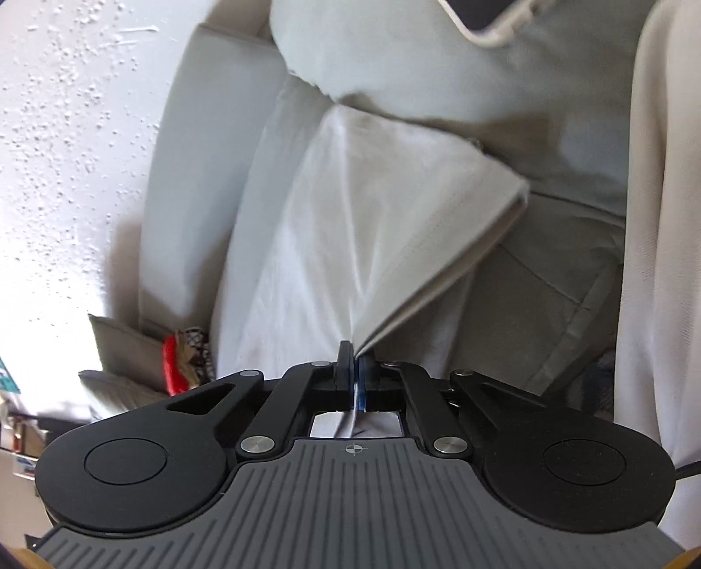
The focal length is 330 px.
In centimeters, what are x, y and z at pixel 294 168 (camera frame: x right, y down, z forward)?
(-8.3, -14.6, 39.6)

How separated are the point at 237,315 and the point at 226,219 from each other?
0.842ft

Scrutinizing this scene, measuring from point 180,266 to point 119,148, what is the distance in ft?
1.16

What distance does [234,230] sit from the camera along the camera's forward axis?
65.5cm

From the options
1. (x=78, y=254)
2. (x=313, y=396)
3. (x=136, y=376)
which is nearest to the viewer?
(x=313, y=396)

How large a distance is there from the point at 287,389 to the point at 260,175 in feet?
1.73

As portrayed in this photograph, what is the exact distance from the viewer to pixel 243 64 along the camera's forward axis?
0.48 meters

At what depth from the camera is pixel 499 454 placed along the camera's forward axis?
2.10 inches

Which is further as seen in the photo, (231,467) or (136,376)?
(136,376)

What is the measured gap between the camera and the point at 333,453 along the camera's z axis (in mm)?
56

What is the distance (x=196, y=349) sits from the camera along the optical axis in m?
0.84

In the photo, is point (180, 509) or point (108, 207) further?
point (108, 207)

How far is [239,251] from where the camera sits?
58.8 cm

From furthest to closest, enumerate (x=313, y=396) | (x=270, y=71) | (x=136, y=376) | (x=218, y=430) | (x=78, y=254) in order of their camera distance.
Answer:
(x=136, y=376) → (x=78, y=254) → (x=270, y=71) → (x=313, y=396) → (x=218, y=430)

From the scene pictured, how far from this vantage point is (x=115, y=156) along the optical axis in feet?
2.00

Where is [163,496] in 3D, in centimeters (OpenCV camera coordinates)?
(-3.3, 3.7, 4.0)

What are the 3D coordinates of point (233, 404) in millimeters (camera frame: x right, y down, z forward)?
(-31, 29, 72)

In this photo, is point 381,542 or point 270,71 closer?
point 381,542

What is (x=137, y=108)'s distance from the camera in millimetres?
559

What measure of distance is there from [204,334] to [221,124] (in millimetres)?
616

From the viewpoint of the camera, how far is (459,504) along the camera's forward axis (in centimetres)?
4.2

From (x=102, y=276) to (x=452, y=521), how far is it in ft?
3.79
